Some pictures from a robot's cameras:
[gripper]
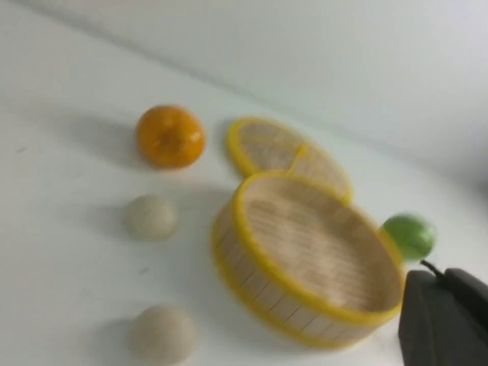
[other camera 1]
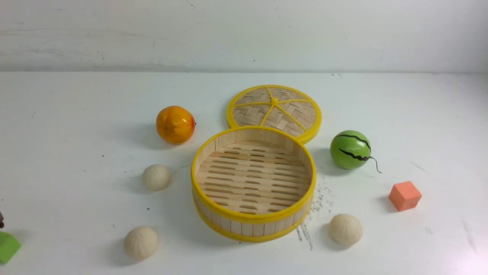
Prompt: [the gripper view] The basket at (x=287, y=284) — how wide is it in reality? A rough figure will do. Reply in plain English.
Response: 19 cm or so.

